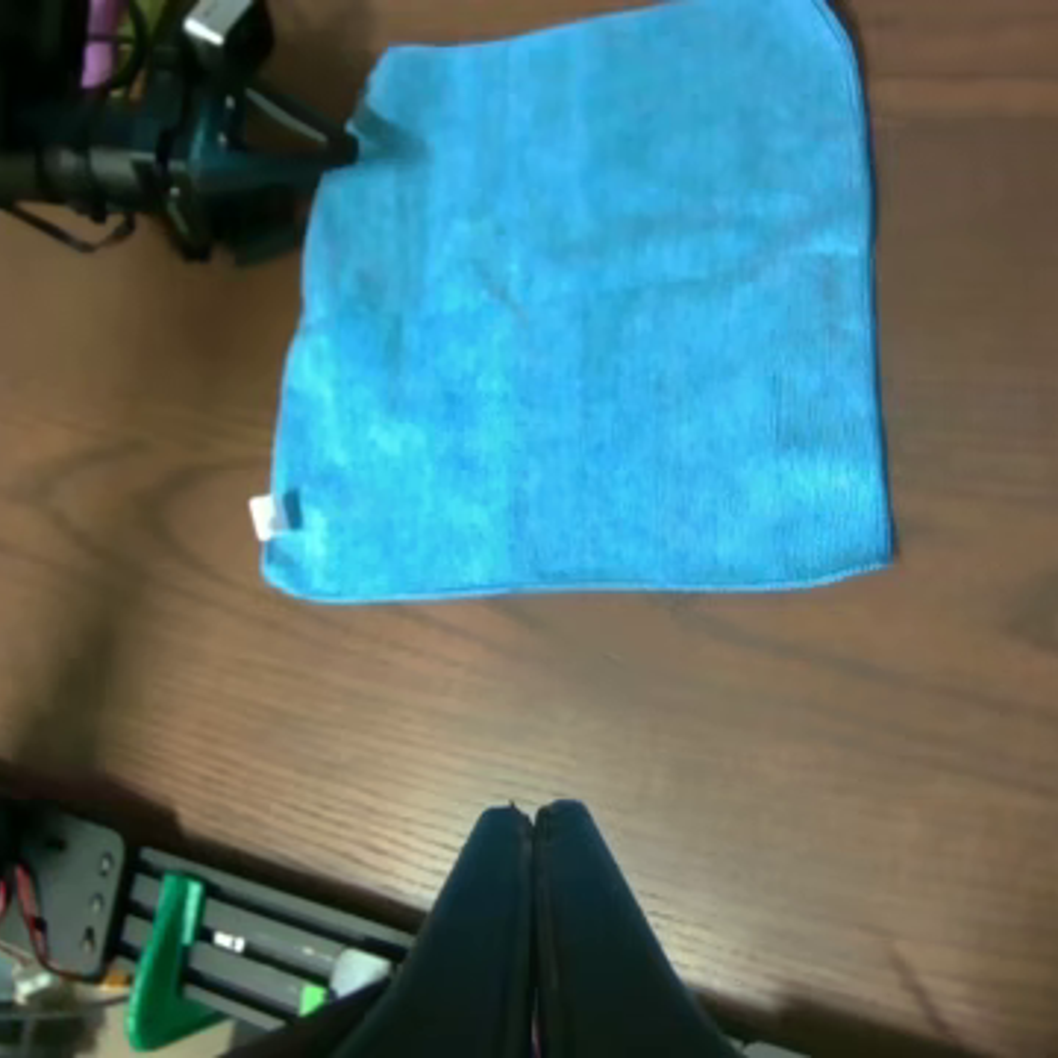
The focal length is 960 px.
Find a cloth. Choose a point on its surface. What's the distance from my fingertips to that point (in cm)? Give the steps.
Where the fingertips would meet: at (517, 874), depth ≈ 9.5 cm
Cloth: at (583, 412), depth ≈ 44.7 cm
Ahead = object depth - fingertip depth = 44.7 - 9.5 = 35.2 cm
Right of the fingertips ≈ 3.0 cm
Down from the fingertips ≈ -8.7 cm
Straight-line distance = √(ahead² + right² + down²) = √(35.2² + 3.0² + (-8.7)²) = 36.4 cm
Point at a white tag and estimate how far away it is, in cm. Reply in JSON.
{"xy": [265, 509], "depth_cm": 49.7}
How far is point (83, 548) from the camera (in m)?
0.550
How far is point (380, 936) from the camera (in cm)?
41.6
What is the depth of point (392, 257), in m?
0.505
